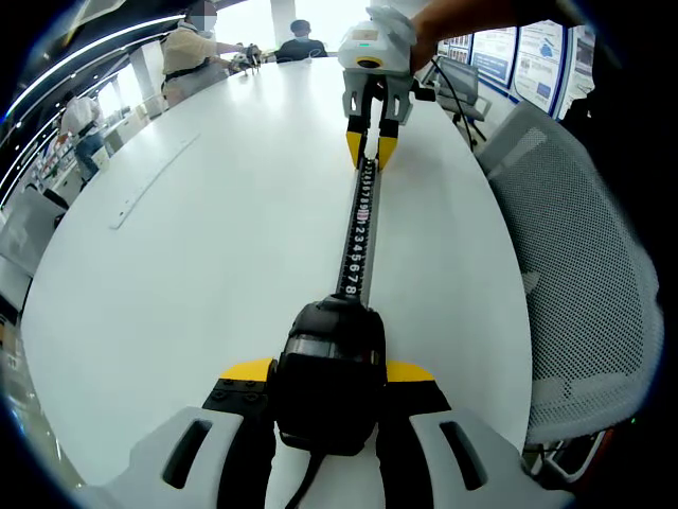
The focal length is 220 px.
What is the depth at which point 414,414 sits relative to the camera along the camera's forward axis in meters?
0.06

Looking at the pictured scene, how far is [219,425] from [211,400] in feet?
0.07

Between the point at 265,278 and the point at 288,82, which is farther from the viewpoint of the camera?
the point at 288,82

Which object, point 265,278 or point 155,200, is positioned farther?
point 155,200

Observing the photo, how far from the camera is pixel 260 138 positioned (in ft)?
1.15

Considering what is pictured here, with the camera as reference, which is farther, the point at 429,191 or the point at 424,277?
the point at 429,191

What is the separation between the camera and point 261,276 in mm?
199

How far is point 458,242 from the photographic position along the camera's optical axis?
0.22 metres

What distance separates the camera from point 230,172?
29.5 cm

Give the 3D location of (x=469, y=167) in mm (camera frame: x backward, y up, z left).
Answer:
(-301, 154, -225)

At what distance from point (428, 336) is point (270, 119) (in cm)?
48.7

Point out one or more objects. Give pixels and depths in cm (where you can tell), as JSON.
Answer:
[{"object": "black tape measure case", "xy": [331, 366], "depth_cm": 7.3}, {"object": "grey mesh chair", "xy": [577, 266]}]

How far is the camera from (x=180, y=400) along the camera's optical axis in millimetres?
131

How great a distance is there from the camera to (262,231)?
8.98 inches

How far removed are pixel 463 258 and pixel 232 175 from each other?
320 mm

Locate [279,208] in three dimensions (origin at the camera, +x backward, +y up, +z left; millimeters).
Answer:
(-246, 59, 63)

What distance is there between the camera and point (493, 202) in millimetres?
255

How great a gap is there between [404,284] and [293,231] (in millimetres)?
120
